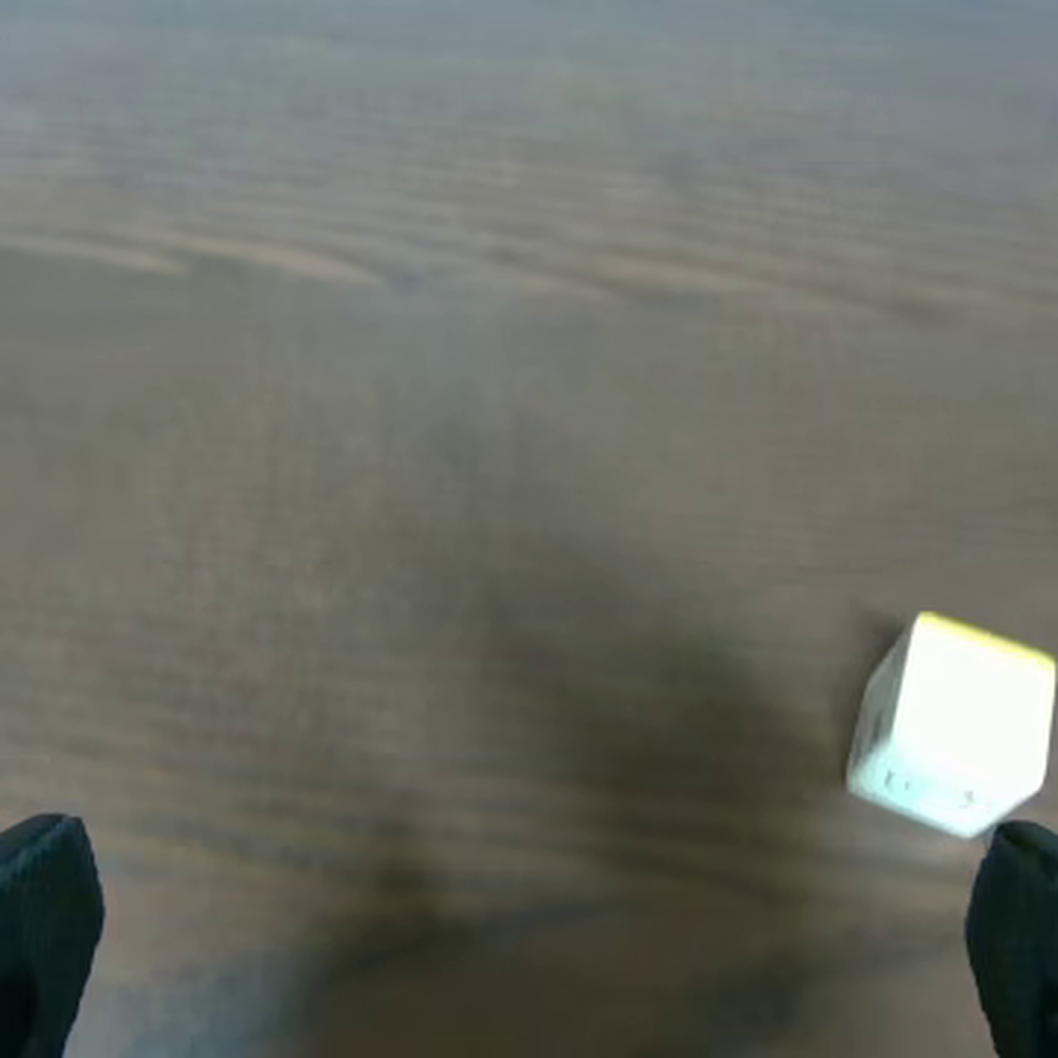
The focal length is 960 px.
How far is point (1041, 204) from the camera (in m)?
0.34
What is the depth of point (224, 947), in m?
0.18
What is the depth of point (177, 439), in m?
0.25
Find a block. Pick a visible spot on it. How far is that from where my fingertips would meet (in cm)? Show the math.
Where the fingertips would meet: at (518, 869), depth ≈ 9.5 cm
Block: at (947, 762), depth ≈ 18.3 cm
Forward = object depth − fingertip depth = 18.3 − 9.5 = 8.8 cm
Right of the fingertips ≈ 8.2 cm
Down from the fingertips ≈ 1.1 cm
Straight-line distance = √(forward² + right² + down²) = √(8.8² + 8.2² + 1.1²) = 12.1 cm
